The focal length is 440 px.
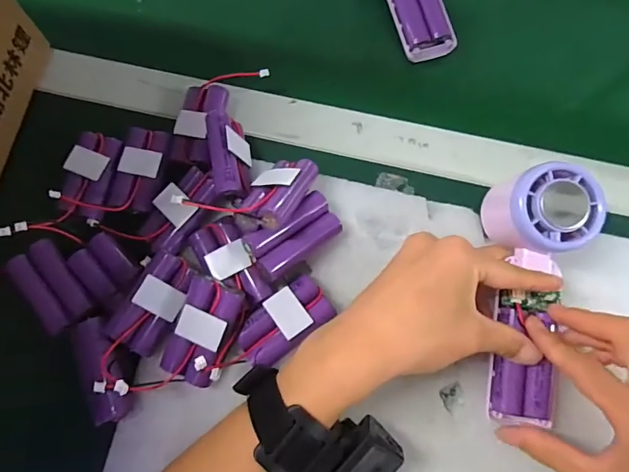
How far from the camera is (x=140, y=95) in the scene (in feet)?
1.214

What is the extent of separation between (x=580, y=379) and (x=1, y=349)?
0.431 m

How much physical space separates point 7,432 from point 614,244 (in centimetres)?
51.4

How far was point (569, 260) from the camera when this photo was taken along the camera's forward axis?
0.329m

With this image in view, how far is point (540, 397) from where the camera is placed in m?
0.282

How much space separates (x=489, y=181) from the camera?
1.121 ft

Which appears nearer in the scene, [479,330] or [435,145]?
[479,330]

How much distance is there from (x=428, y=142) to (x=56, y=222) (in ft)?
0.944

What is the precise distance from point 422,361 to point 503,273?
0.073 metres

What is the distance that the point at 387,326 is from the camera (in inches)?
9.41

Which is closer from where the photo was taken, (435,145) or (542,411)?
(542,411)

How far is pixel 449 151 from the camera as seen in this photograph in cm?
35.5

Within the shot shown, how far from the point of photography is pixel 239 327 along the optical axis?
28.7 centimetres

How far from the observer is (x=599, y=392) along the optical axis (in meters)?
0.246

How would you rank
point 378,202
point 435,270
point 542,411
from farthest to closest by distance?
point 378,202
point 542,411
point 435,270

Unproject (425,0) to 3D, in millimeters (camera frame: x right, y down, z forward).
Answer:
(93, -198, 377)

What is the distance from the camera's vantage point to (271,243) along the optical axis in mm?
289

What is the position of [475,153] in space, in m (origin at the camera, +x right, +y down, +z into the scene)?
(0.126, -0.065, 0.352)

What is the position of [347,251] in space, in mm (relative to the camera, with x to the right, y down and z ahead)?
(24, 12, 326)

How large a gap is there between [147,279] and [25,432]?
243 mm

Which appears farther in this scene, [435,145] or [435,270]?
[435,145]

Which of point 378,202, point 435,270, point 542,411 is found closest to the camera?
point 435,270

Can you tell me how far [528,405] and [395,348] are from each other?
0.112 metres
